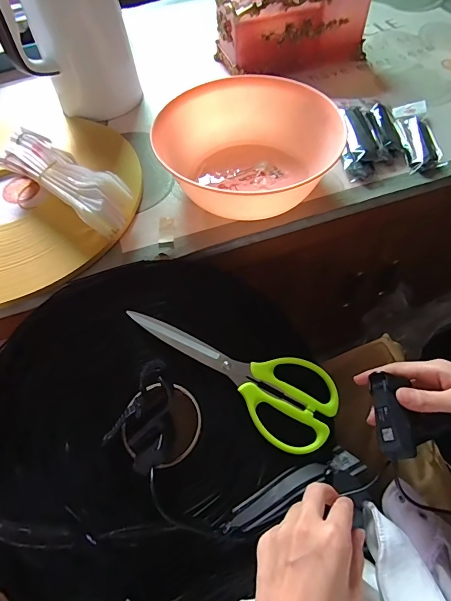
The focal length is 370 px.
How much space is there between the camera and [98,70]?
599 millimetres

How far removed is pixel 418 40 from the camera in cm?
72.4

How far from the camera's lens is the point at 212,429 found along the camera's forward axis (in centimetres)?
39.8

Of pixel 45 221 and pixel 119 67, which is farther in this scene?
pixel 119 67

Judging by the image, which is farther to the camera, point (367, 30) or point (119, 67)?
point (367, 30)

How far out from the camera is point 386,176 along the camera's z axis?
1.711ft

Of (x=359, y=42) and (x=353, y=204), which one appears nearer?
(x=353, y=204)

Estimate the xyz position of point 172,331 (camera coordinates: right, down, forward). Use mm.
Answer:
(-59, 34, 420)

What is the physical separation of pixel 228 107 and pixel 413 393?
0.449m

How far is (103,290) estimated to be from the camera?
421 mm

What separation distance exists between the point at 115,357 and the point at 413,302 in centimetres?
61.2

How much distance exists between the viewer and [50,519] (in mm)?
347

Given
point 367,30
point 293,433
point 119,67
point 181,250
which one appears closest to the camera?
point 293,433

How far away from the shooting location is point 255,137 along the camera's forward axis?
0.553m

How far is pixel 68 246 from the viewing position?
0.469m

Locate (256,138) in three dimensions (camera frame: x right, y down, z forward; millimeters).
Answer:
(47, -249, 554)

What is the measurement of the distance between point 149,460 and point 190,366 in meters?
0.102

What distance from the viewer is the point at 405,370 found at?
1.229 feet

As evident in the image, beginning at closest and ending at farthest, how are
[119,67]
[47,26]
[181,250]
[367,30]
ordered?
[181,250] < [47,26] < [119,67] < [367,30]

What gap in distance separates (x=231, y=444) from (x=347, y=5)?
2.390 ft

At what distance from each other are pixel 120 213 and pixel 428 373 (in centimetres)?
38.9

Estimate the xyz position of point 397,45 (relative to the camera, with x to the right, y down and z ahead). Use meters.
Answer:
(0.350, -0.518, 0.725)

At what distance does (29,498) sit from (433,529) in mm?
391
